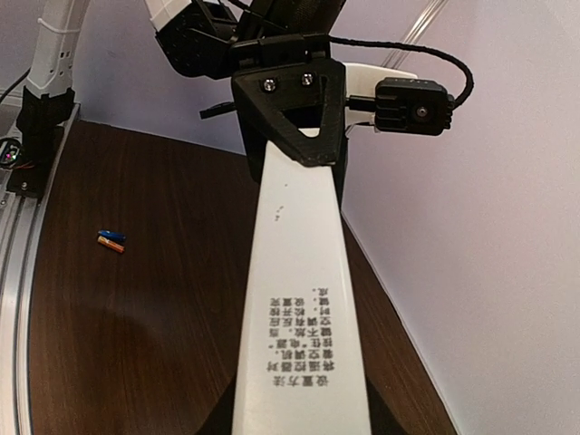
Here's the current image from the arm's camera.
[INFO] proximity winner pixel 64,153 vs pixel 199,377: Pixel 199,377
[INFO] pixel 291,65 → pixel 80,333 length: 14.7 inches
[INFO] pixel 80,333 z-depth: 11.6 inches
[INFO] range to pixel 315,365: 2.5 inches
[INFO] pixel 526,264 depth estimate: 18.9 inches
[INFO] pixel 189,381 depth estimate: 13.3 inches
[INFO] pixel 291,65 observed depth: 6.4 inches
